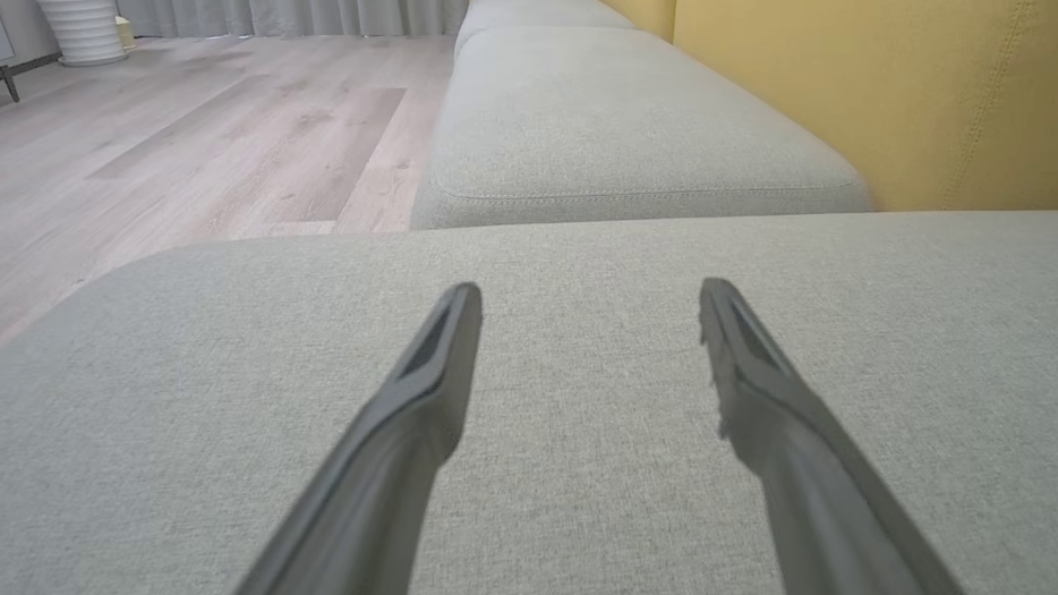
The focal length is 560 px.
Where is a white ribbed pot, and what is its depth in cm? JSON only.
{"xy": [75, 6], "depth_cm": 246.6}
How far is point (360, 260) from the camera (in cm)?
40.4
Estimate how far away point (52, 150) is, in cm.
159.8
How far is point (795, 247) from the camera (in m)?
0.42
